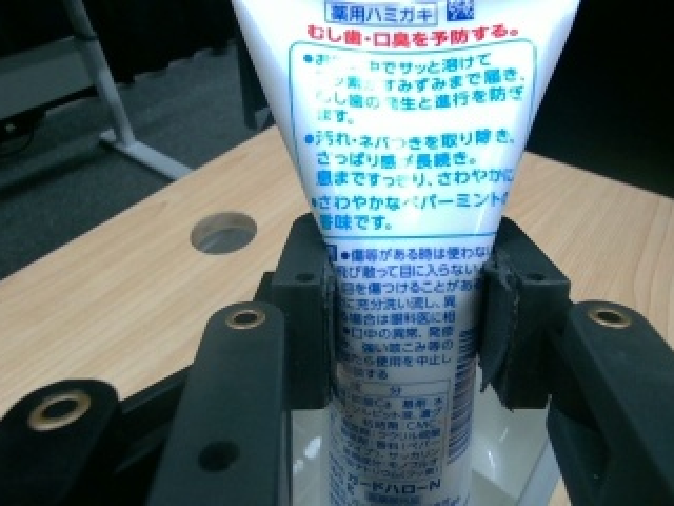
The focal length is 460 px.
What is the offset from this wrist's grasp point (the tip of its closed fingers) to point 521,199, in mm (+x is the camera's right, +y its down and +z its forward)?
(138, -47, 265)

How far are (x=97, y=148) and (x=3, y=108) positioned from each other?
315 millimetres

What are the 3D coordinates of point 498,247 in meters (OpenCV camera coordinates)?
(0.033, -0.001, 0.091)

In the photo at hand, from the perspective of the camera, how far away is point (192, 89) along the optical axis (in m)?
1.996

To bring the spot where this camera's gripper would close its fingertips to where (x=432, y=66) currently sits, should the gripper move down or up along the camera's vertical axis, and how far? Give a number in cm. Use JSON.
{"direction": "up", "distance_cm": 3.5}

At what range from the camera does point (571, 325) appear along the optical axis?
2.83 inches

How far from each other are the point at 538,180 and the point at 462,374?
34.9cm

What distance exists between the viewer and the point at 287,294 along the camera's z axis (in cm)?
7.9

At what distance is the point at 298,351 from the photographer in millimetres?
82

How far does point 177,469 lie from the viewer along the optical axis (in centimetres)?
5.0

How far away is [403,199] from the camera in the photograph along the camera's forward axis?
84 mm

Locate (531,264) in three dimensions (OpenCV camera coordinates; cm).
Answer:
(3.6, 0.2, 8.3)

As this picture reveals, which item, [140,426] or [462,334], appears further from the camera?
[462,334]

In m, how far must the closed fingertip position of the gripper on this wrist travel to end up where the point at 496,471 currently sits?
0.158

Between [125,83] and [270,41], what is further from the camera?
[125,83]

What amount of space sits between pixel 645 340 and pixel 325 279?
53 mm

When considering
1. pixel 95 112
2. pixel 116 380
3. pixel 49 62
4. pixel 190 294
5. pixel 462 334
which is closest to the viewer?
pixel 462 334

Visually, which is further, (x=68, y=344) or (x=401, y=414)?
(x=68, y=344)

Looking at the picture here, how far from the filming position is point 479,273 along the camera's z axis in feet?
0.291

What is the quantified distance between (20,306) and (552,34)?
13.55 inches

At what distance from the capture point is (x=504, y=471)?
0.215m

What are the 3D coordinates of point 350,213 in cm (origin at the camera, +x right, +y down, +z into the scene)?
(0.3, -0.7, 8.5)

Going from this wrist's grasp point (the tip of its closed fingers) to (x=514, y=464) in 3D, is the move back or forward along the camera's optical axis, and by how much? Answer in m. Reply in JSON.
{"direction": "forward", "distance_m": 0.106}

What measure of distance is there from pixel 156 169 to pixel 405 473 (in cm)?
158.2

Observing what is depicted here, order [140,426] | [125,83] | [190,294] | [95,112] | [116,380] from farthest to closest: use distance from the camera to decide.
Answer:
[125,83], [95,112], [190,294], [116,380], [140,426]

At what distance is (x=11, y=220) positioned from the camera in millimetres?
1392
